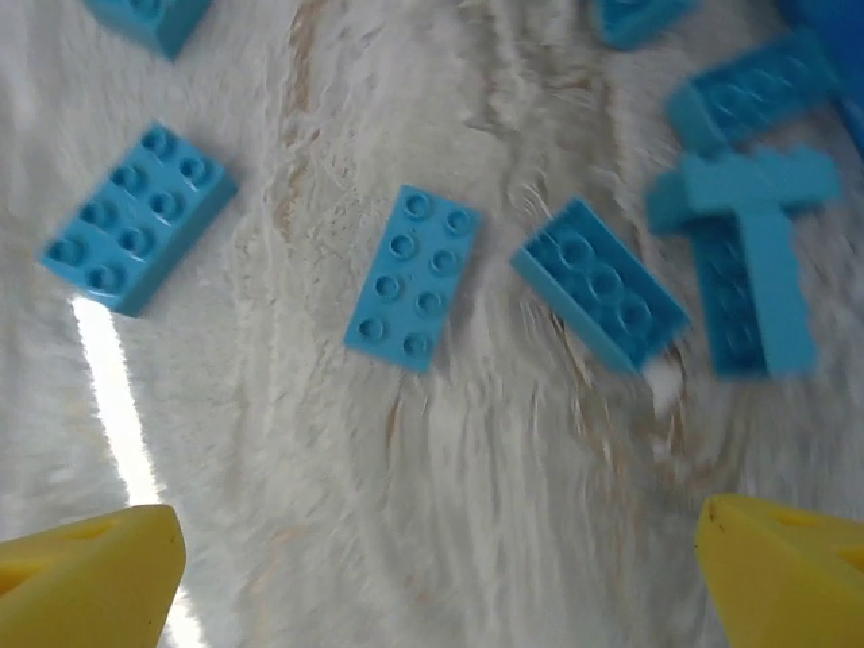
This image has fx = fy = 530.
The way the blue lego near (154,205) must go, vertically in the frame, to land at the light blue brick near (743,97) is up.
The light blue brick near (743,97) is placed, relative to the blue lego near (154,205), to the right in this shot.
